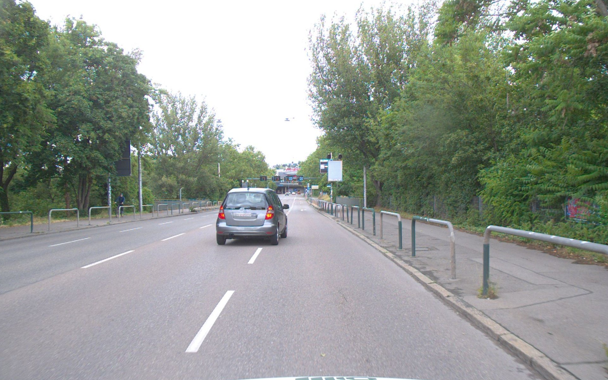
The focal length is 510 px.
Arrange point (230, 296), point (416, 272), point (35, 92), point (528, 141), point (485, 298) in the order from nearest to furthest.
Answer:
point (485, 298), point (230, 296), point (416, 272), point (528, 141), point (35, 92)

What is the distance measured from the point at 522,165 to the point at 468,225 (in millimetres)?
5393

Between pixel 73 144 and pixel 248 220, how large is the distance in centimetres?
2250

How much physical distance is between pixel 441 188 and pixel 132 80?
847 inches

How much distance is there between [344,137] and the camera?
1796 inches

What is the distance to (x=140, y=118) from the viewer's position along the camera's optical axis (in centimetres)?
3680

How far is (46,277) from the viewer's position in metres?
9.06

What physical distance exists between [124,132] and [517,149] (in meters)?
24.1

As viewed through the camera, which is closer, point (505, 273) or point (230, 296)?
point (230, 296)

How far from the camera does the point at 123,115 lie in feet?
107

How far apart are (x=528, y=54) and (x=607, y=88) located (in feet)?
7.80

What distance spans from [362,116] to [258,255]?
3524 cm

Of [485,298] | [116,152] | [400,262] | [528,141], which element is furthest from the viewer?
[116,152]

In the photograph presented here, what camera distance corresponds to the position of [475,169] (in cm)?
2191

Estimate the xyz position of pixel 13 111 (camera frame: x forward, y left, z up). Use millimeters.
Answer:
(19659, 11080, 2835)

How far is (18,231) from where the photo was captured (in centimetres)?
2233

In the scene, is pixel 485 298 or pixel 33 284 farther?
pixel 33 284

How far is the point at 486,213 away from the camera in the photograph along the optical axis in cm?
1924

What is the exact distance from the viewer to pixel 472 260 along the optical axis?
10528mm

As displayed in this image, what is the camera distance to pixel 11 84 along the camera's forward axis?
2065 centimetres

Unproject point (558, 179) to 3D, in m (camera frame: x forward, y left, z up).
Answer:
(14.58, -7.28, 0.27)

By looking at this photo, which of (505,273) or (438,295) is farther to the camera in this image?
(505,273)

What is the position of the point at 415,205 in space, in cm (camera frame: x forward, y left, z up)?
(3269, -709, -94)
